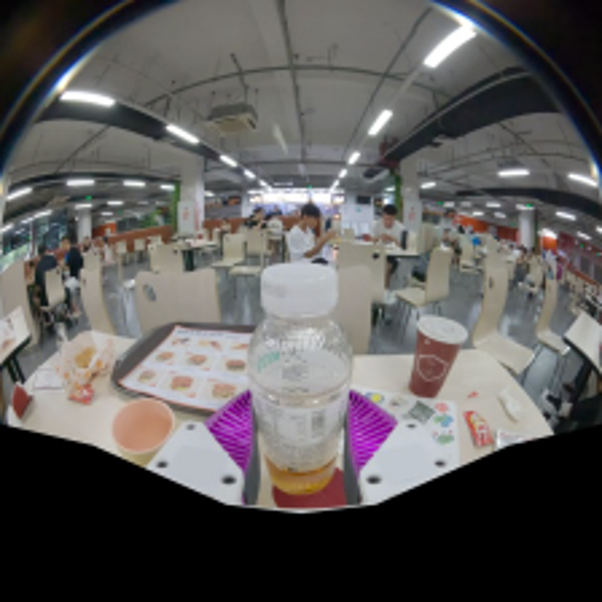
How much distance lies between pixel <248, 407> and pixel <417, 399>, point to point (cm)? Just the number.
33.4

Say the depth of pixel <321, 299>. (in cm) Just the number.
9.2

Which of pixel <146, 331> and pixel <380, 189> is at the greater distance from the camera?
pixel <380, 189>

Can you tell how much farther the camera is from pixel <213, 323> than from pixel <248, 407> (cm)? Just the number.
46.6

Work out which of pixel <417, 399> and pixel <224, 280> is closer to the camera.
pixel <417, 399>

Measure how far pixel <146, 331> and pixel <213, 323> are from each other. (in cm) Just the number.
39.9

What is the direct line distance between pixel <224, 280> and pixel <321, 299> (cm)? Just the number.
441.0

